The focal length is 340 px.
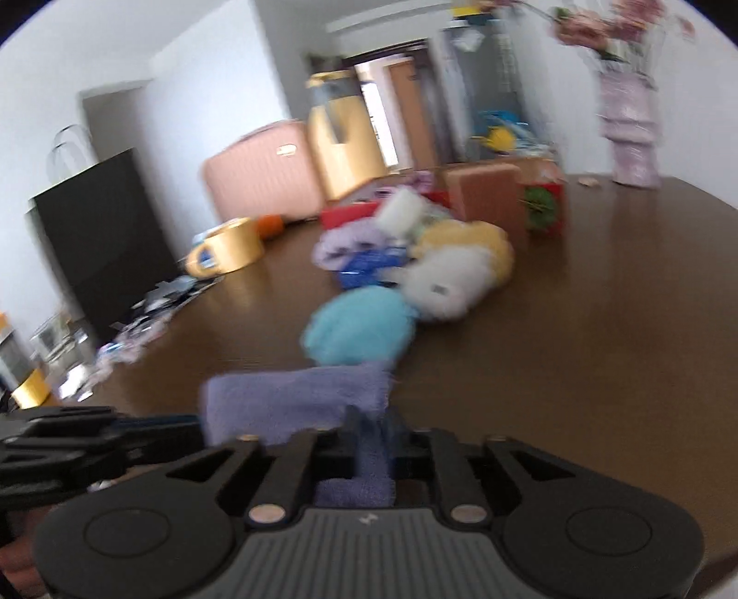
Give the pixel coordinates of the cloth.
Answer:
[295, 401]

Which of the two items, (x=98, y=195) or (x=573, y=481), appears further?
(x=98, y=195)

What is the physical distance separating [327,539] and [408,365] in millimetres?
197

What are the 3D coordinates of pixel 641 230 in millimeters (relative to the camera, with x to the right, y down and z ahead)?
(347, -131, 321)

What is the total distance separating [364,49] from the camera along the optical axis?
3.47 metres

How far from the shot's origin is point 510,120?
82.05 inches

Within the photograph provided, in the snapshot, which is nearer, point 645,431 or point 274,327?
point 645,431

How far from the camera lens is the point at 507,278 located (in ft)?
1.00

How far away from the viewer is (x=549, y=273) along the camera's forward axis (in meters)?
0.29

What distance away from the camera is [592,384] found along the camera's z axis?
17.7 centimetres

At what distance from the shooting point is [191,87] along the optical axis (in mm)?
2338

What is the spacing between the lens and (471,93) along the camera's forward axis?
236.0 centimetres

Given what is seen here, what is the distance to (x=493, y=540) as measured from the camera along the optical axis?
0.05 m

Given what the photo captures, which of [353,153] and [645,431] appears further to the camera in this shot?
[353,153]

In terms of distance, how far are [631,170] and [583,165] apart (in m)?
1.09

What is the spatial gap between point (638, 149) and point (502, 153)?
2236mm

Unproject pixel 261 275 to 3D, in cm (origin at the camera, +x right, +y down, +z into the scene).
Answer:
(-16.8, -8.8, 50.8)

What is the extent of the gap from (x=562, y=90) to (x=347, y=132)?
151.9cm
